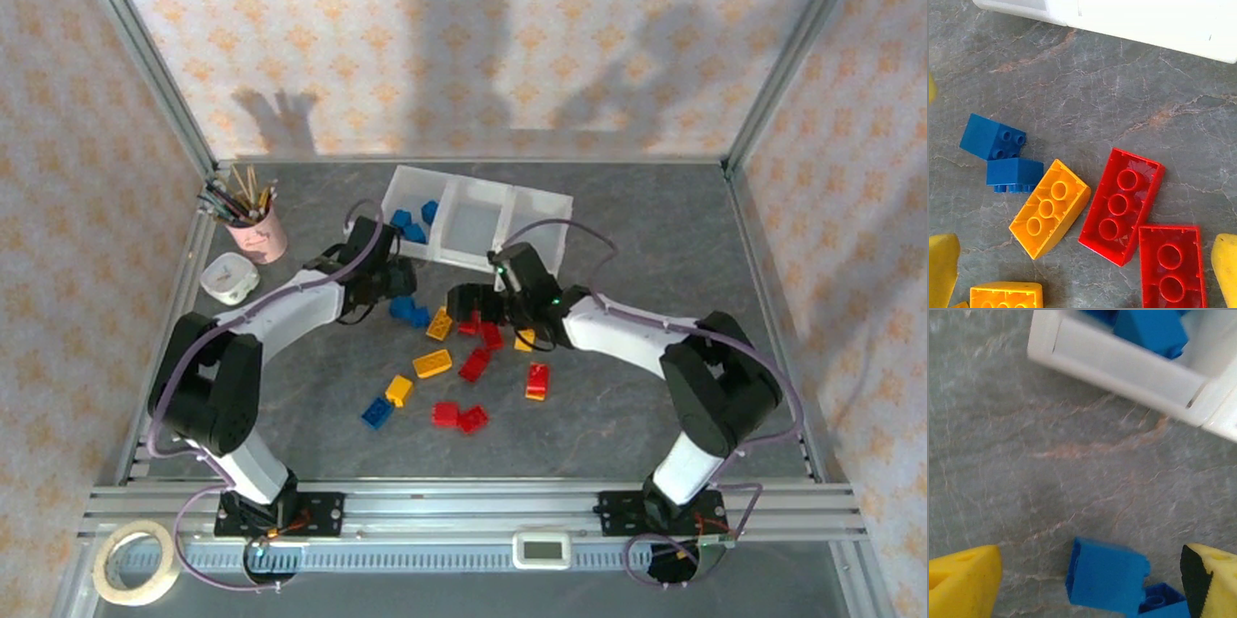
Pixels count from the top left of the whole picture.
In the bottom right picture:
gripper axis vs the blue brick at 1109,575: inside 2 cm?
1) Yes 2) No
2)
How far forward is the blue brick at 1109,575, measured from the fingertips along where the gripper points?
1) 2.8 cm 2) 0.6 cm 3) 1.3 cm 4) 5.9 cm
1)
